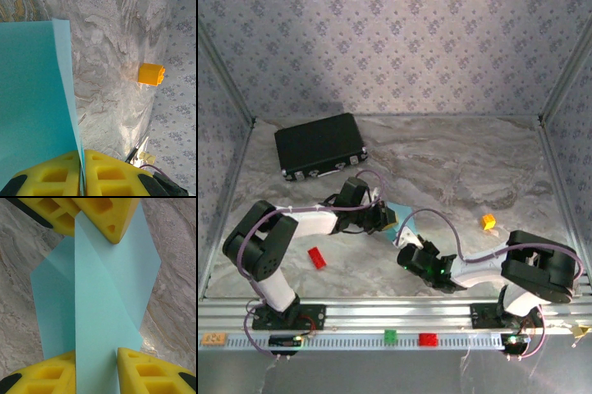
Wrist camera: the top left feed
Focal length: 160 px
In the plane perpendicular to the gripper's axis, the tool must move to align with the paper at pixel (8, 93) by 2 in left and 1 in up.
